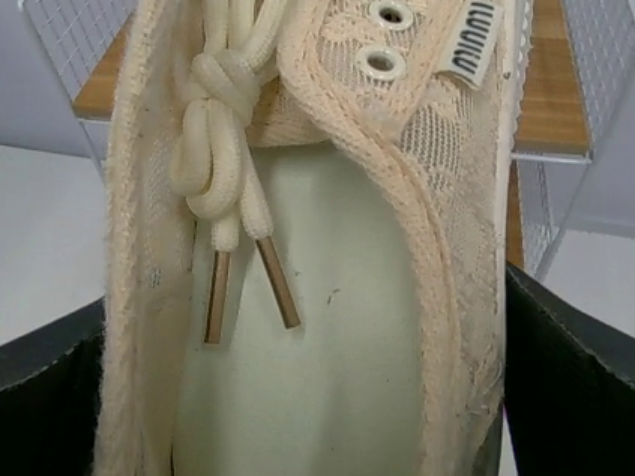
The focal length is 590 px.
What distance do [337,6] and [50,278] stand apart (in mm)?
761

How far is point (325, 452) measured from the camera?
10.6 cm

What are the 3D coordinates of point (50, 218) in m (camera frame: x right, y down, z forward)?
(-0.372, -0.028, 0.834)

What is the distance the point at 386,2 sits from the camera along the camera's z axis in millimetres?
108

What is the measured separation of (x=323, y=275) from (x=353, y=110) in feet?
0.120

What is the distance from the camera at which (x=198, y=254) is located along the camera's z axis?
0.378 ft

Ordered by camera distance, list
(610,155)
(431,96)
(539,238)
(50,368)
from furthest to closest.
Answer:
(610,155) → (539,238) → (431,96) → (50,368)

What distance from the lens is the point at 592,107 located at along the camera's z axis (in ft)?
1.030

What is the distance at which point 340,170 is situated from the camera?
0.382 feet

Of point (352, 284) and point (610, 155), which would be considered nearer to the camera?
point (352, 284)

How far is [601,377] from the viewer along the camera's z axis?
7.2 centimetres

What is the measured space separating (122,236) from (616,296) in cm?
74.0

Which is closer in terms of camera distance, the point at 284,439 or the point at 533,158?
the point at 284,439

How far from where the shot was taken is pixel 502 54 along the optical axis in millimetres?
114

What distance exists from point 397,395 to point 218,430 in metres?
0.033

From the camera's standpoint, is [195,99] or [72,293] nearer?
[195,99]

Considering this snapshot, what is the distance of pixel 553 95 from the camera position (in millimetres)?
323

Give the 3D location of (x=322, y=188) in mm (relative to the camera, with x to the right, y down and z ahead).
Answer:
(1, -10, 117)

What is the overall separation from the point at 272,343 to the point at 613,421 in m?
0.064

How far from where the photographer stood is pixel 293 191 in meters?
0.117

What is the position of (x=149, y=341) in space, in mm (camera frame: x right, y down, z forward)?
(-29, 17, 103)

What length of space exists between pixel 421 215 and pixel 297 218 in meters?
0.034

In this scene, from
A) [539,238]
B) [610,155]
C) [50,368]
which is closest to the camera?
[50,368]
